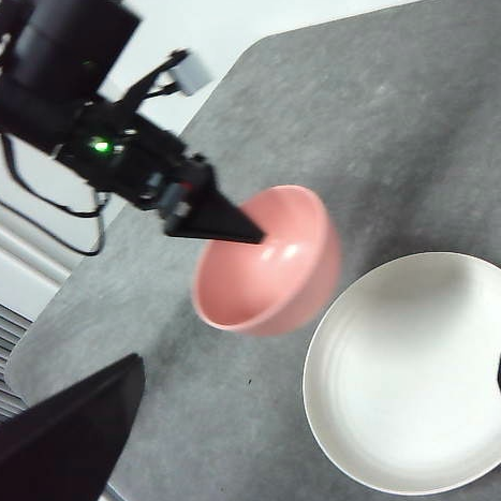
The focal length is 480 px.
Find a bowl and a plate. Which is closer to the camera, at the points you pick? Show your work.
Bowl: pixel (253, 290), depth ~ 44.4 cm
Plate: pixel (406, 409), depth ~ 38.2 cm
Comparison: 38.2 < 44.4
Closer to the camera: plate
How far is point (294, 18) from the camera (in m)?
0.931
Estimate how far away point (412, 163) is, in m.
0.554
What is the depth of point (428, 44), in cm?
68.2
